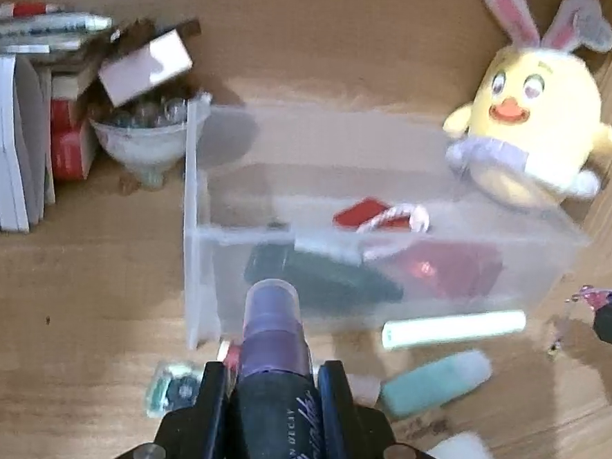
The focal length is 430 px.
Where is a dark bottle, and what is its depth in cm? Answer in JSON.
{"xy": [318, 281], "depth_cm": 21.2}
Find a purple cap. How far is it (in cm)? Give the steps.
Position in the image: (274, 351)
Opposite edges: (243, 328), (302, 327)
Apparent span = sqrt((302 - 243)**2 + (328 - 327)**2) = 59 px
Physical span ~ 1.7 cm
Distance = focal length * physical span / apparent span = 430 * 1.7 / 59 = 12.4 cm
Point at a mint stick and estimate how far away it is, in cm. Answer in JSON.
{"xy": [453, 330], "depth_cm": 24.2}
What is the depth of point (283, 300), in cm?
13.7
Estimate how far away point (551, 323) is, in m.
0.275
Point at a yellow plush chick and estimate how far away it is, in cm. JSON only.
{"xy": [532, 139], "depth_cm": 33.2}
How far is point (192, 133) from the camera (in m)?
0.248
